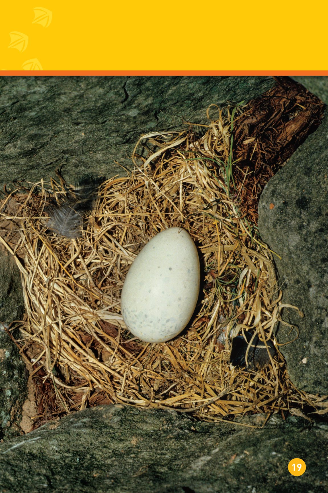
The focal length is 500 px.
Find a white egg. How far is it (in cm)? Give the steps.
Location: (161, 287)
Endpoints: (145, 340), (180, 228)
Apparent size = sqrt((180 - 145)**2 + (340 - 228)**2) = 117 px
Physical size ~ 6.0 cm
Distance from the camera = focal length * physical size / apparent size = 500 * 6.0 / 117 = 25.6 cm
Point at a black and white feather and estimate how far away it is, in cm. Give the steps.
Location: (74, 207)
Endpoints: (55, 232), (96, 176)
Apparent size = sqrt((96 - 55)**2 + (232 - 176)**2) = 69 px
Physical size ~ 4.0 cm
Distance from the camera = focal length * physical size / apparent size = 500 * 4.0 / 69 = 29.0 cm
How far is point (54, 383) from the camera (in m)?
0.273
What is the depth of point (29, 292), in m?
0.284
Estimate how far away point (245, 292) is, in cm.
27.0
